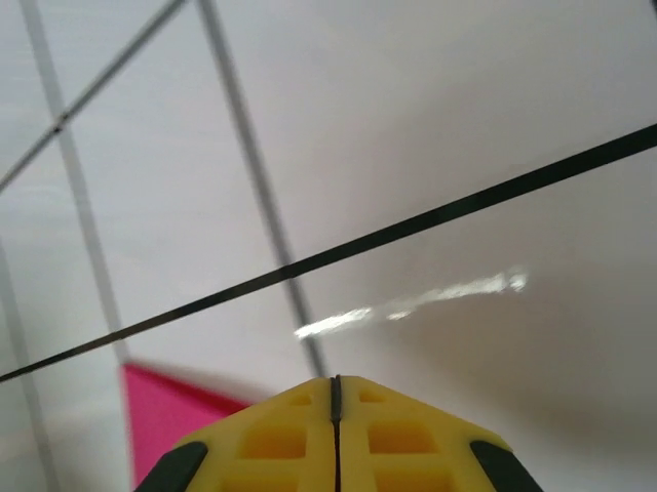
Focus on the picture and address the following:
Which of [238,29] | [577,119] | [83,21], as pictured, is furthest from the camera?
[83,21]

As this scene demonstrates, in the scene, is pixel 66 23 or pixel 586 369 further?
pixel 66 23

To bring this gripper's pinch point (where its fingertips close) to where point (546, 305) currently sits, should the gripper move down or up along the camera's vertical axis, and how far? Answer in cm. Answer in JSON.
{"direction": "up", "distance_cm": 2.2}

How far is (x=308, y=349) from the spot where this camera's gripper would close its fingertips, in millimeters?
31

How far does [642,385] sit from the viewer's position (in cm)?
8.0

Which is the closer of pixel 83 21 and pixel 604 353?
pixel 604 353

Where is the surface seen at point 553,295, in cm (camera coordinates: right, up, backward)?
(4.9, -1.0, -8.7)

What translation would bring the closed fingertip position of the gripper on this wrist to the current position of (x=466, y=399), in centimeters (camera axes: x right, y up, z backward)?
(3.2, -0.2, -0.6)

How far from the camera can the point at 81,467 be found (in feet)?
0.675

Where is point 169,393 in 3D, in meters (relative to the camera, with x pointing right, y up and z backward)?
(-0.062, -0.056, -0.158)

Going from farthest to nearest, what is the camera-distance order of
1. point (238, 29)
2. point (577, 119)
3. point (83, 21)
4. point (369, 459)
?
point (83, 21), point (238, 29), point (577, 119), point (369, 459)

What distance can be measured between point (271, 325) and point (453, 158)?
74 millimetres

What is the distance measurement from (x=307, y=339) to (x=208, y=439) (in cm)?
5.9

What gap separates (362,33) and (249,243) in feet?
0.227

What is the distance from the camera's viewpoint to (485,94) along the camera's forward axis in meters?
0.090

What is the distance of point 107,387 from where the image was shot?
0.185 meters

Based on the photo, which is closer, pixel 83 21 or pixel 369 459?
pixel 369 459

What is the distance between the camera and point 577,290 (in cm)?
8.4

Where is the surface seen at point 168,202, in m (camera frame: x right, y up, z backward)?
(-0.059, 0.018, -0.150)

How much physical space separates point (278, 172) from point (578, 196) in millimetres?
78

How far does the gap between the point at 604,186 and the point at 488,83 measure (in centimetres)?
3.3

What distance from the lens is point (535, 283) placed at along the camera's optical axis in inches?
3.49

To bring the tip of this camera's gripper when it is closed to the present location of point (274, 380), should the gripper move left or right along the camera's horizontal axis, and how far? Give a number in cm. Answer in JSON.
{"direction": "left", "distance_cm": 1.9}

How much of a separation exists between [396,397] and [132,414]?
0.144 meters

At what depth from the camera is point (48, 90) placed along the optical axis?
0.617ft

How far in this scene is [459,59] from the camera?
9.2 cm

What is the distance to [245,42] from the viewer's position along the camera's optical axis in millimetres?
124
